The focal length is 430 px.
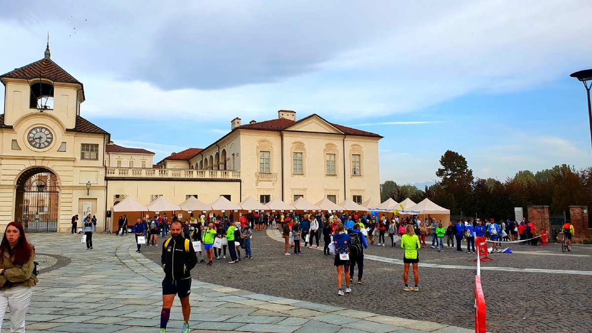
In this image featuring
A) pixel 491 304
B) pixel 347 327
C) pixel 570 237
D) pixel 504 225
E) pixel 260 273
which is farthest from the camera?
pixel 504 225

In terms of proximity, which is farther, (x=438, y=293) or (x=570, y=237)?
(x=570, y=237)

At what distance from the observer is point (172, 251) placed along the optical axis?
633 cm

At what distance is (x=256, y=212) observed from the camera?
35.6 m

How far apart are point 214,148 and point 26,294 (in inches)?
1839

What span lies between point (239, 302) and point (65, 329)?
10.5 feet

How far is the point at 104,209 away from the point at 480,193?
36.2 m

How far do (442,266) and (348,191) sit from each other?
99.0 feet

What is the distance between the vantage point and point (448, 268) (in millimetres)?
14375

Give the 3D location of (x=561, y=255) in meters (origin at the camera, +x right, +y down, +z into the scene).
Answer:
(11.60, 3.88, 18.89)

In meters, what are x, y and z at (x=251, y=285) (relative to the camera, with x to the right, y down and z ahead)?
(-1.14, 3.05, 11.07)

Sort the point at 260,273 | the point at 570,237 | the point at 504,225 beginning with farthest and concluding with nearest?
the point at 504,225 → the point at 570,237 → the point at 260,273

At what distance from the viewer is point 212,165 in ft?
172

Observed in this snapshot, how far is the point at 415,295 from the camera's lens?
9.52 metres

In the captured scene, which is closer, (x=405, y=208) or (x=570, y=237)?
(x=570, y=237)

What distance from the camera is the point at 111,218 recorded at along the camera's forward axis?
112ft

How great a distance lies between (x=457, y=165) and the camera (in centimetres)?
7400

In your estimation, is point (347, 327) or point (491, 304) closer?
point (347, 327)

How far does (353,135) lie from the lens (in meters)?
45.8

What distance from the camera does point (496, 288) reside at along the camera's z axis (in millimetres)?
10242

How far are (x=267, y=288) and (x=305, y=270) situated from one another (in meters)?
3.44

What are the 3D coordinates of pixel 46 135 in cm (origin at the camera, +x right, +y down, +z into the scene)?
(-1915, -239, 3316)

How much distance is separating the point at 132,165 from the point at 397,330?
2982 inches
